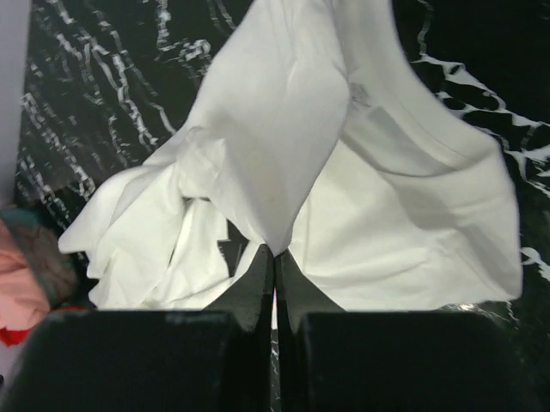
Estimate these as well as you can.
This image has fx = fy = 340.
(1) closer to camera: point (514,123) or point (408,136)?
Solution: point (514,123)
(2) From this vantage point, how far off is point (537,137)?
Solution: about 18.8 cm
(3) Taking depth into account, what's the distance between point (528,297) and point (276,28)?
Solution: about 24.1 cm
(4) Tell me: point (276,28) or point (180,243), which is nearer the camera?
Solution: point (276,28)
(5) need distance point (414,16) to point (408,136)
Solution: about 7.2 cm
